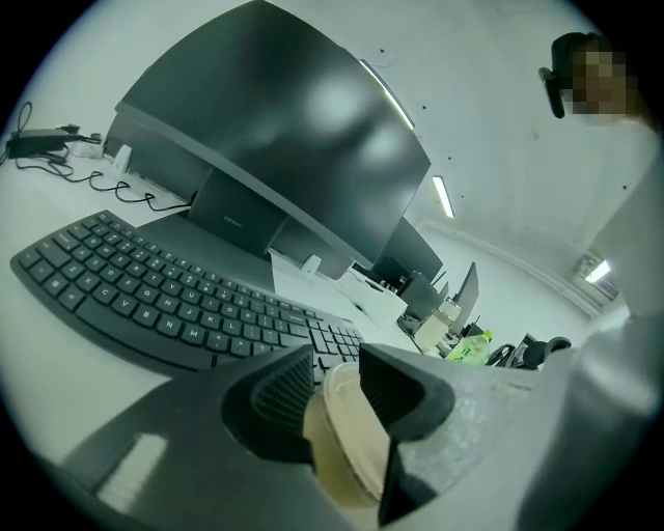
- How far does the camera sit from the spot at 359,340?
[1] 12.2 centimetres
[2] 24.5 centimetres
- 2
- Figure out the depth difference between the spot at 392,308 and the closer spot at 392,132
[1] 11.7 centimetres
[2] 20.0 centimetres
[3] 34.1 centimetres
[4] 6.9 centimetres
- 2
- camera to the spot at 337,262 longer than camera to the spot at 317,213?
[1] No
[2] Yes
- 2
- For this image, is the camera closer to the spot at 393,269 or not, when compared with the spot at 326,243?
[1] No
[2] Yes
- 1
